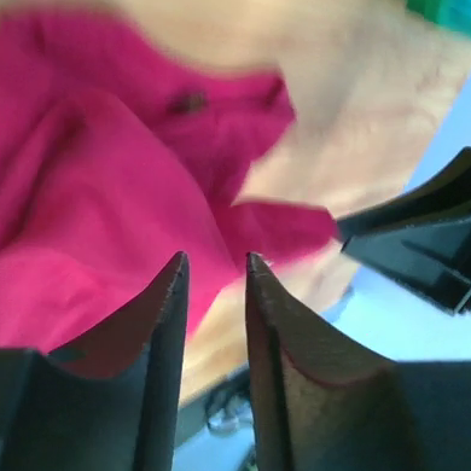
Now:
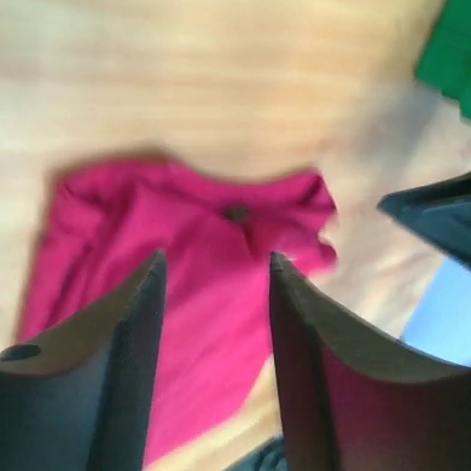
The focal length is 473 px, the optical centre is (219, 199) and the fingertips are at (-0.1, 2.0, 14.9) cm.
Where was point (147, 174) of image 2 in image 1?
[101, 35]
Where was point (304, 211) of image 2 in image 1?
[265, 113]
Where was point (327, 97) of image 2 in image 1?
out of view
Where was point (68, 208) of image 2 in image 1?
[7, 57]
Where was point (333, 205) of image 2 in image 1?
[293, 111]
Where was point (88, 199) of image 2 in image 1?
[31, 49]
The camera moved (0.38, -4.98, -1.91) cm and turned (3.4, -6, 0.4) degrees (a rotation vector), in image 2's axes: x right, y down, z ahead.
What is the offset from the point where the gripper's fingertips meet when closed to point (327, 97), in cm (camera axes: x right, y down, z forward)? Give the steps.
Same point in image 1: out of view, so can't triangulate
Estimated depth ≈ 31.6 cm
Right of the camera = (x − centre x) × depth ÷ focal length = (327 − 219) × 31.6 ÷ 473 = 7.2 cm
Down from the camera = (y − centre y) × depth ÷ focal length = (97 − 199) × 31.6 ÷ 473 = -6.8 cm
Offset = (right, down, depth) − fingertips = (7.2, -6.8, 31.6) − (-0.1, 2.0, 14.9) = (7.3, -8.8, 16.7) cm
Would closing now pinch that exact spot? no
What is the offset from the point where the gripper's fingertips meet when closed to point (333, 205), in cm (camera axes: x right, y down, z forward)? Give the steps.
Same point in image 1: (293, 111)
Lens distortion: small
Corrected for the turn = (293, 111) rotated by (-3.4, 6, -0.4) degrees = (343, 137)
Parallax in y = 137 − 205 = -68 px
Pixels from centre = 137 − 199 = -62 px
Depth = (focal length × move down − pixels from centre × move ahead) ÷ parallax = (473 × (-4.98) − (-62) × (-1.91)) ÷ (-68) = (-2355.54 − 118.42) ÷ (-68) = -2473.96 ÷ (-68) = 36.4 cm
Right of the camera = (x − centre x) × depth ÷ focal length = (333 − 219) × 36.4 ÷ 473 = 8.8 cm
Down from the camera = (y − centre y) × depth ÷ focal length = (205 − 199) × 36.4 ÷ 473 = 0.5 cm
Offset = (right, down, depth) − fingertips = (8.8, 0.5, 36.4) − (-0.1, 2.0, 14.9) = (8.9, -1.5, 21.5) cm
Would closing now pinch that exact spot? no
